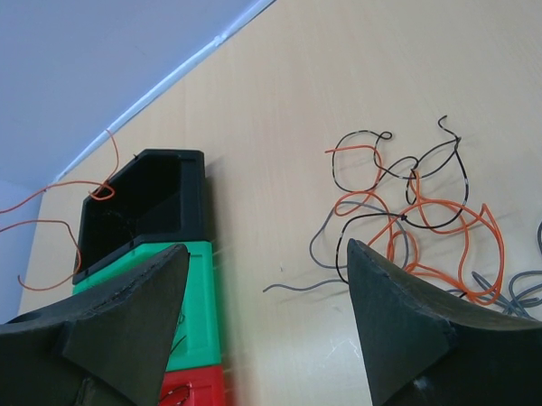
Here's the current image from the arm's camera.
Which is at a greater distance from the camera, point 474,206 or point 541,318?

point 474,206

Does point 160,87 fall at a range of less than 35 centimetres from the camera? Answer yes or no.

no

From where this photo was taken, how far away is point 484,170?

25.2 centimetres

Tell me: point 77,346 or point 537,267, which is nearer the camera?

point 77,346

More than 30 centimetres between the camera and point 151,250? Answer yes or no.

yes

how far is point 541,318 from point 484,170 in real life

10.3 centimetres

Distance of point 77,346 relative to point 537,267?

25.1 centimetres

